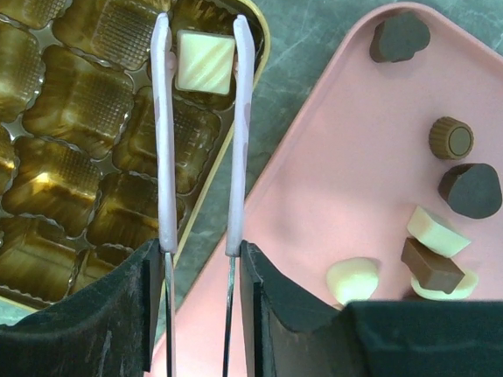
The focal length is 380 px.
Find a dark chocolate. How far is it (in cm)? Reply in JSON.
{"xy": [402, 32], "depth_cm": 19.5}
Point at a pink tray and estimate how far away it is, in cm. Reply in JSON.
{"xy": [353, 169], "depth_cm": 23.2}
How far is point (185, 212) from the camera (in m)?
0.186
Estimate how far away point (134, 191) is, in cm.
22.5
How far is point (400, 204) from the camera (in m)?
0.238
